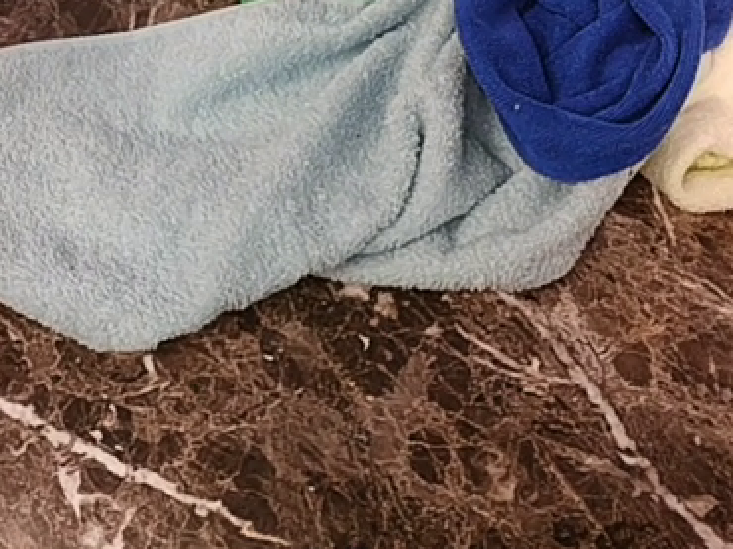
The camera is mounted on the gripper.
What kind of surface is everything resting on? It's a dark brown surface with a marble-like pattern and pale veins.
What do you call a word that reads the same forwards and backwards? A word like that is called a palindrome.
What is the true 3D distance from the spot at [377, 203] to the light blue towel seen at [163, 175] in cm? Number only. 8.6
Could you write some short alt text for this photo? Soft fabrics, one pale blue and one deep blue, lying on a brown veined surface.
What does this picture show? It shows a crumpled light blue towel with a bundled dark blue cloth and part of a whitish cloth beside it on a brown marbled surface.
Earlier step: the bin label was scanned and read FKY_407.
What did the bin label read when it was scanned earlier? FKY_407
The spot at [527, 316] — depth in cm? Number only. 25.0
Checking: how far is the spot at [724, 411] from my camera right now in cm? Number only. 23.3
